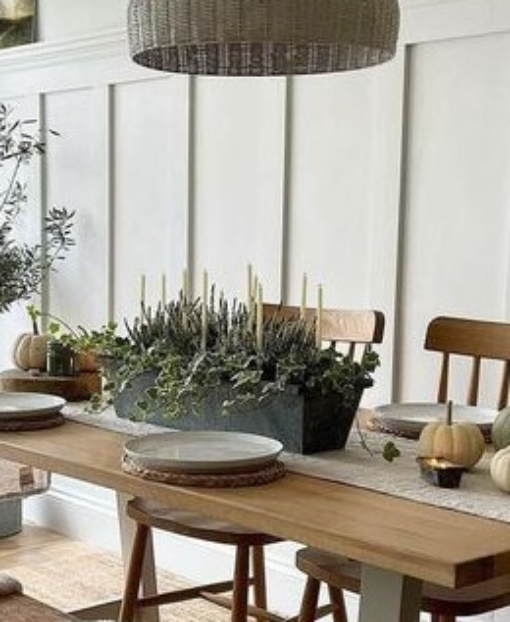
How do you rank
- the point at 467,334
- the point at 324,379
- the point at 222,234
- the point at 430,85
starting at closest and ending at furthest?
the point at 324,379 < the point at 467,334 < the point at 430,85 < the point at 222,234

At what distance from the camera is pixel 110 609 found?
295 centimetres

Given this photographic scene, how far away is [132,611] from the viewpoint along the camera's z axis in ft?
9.31

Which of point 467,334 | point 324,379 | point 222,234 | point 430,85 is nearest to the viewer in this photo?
point 324,379

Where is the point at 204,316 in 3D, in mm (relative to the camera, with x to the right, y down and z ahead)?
(-98, 12, 2305)

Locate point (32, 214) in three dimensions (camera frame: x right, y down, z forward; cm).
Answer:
(-87, -38, 464)

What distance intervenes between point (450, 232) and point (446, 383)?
0.62 meters

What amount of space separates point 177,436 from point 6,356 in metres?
2.86

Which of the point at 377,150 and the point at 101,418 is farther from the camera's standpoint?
the point at 377,150

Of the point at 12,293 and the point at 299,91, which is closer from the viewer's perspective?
the point at 299,91

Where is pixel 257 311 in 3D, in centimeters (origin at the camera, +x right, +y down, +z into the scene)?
(0, 0, 218)

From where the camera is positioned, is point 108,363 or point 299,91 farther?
point 299,91

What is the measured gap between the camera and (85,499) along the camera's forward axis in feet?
14.6

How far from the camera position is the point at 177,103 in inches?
156

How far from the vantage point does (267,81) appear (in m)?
3.67

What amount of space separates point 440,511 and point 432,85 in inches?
68.7

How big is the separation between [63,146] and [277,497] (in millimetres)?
2887

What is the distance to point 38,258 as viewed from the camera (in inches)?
179

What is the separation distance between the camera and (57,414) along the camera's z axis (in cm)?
242

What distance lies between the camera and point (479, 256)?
10.3ft

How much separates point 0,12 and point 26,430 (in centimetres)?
282

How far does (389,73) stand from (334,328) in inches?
31.6

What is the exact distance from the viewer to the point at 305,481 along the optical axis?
1.95 m
